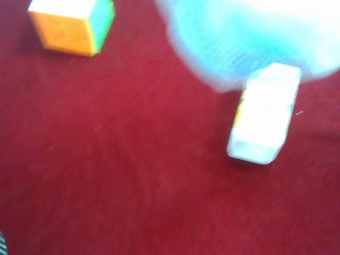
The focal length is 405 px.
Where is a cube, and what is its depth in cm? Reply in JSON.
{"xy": [72, 23], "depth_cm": 40.7}
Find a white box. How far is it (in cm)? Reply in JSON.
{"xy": [261, 116], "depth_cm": 35.4}
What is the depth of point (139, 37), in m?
0.448
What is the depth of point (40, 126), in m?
0.401
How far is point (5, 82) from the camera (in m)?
0.425
